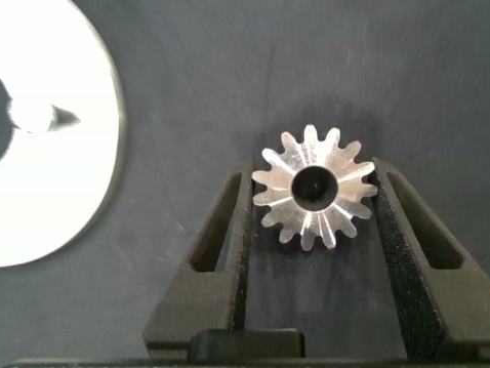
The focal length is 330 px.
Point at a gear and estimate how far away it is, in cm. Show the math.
Pixel: (313, 195)
Edges: (306, 126), (320, 236)
Size in pixels = sqrt((320 - 306)^2 + (236 - 126)^2) = 111 px
Real size ≈ 3.8 cm
Depth = focal length * real size / size in pixels = 330 * 3.8 / 111 = 11.3 cm
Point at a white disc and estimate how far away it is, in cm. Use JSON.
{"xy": [35, 198], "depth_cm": 15.1}
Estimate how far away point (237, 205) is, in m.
0.10
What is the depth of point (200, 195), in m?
0.15
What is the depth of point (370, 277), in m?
0.15
